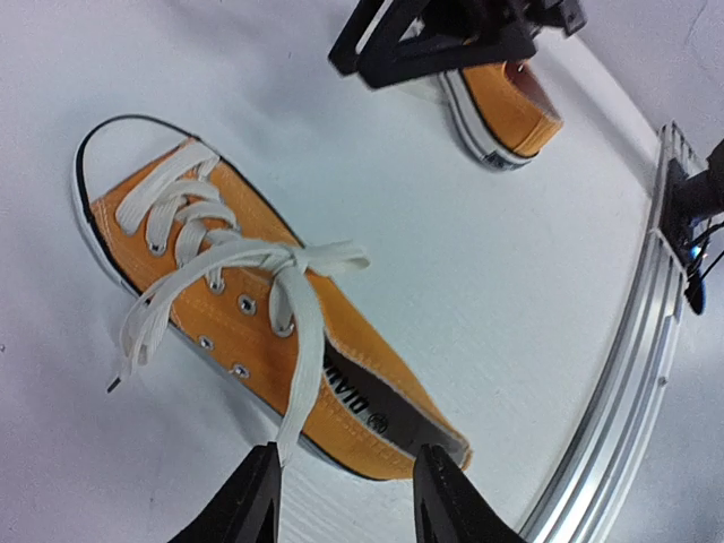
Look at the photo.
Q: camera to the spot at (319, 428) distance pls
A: 156 millimeters
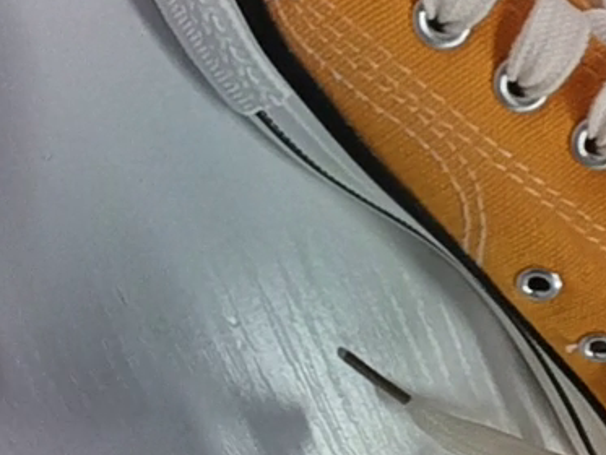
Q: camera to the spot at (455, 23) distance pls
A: 80 millimeters
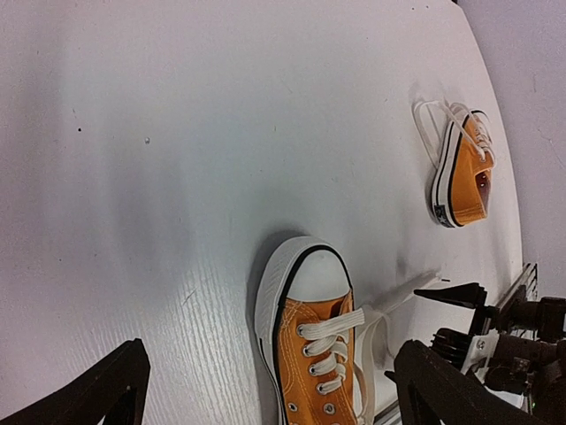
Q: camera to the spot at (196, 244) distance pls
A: 216 millimeters
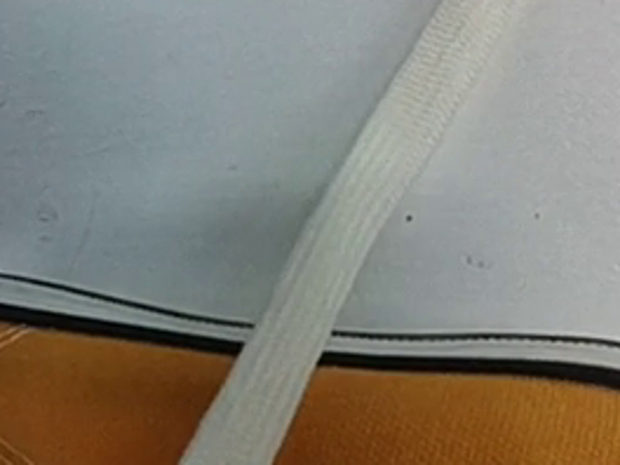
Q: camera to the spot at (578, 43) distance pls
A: 126 millimeters
